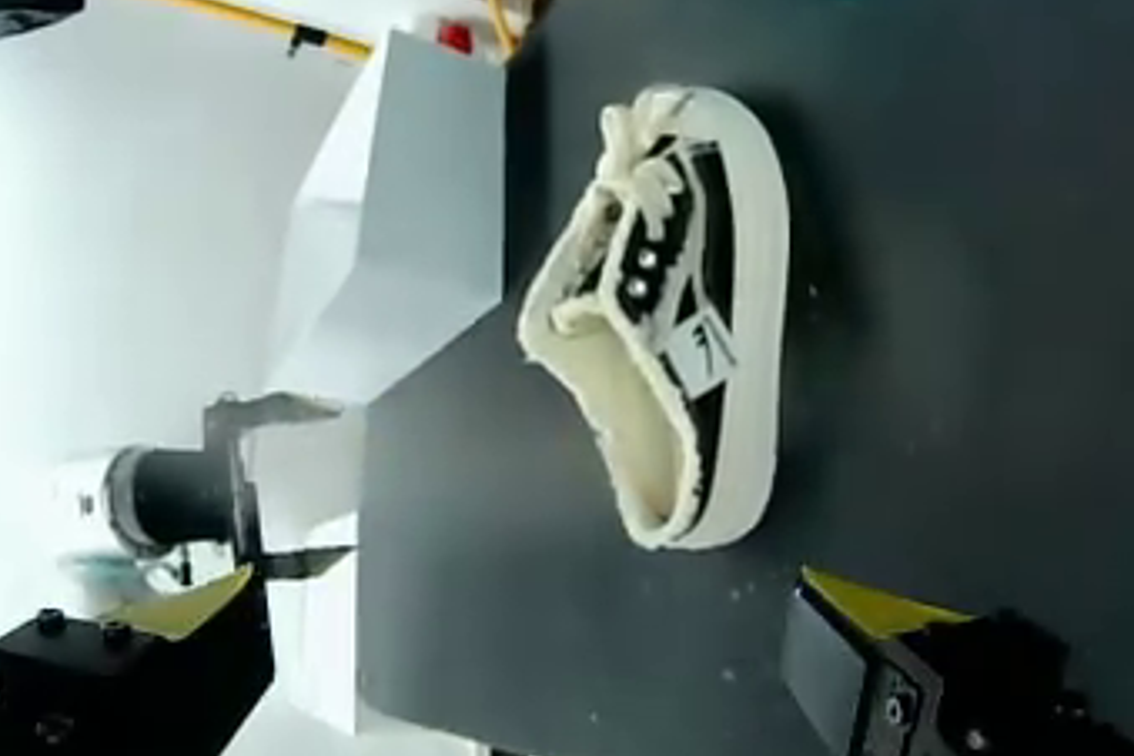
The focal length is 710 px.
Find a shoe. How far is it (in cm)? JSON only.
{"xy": [670, 312], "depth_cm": 32.9}
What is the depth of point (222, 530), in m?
0.454
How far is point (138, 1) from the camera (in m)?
1.847
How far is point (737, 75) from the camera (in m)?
0.410
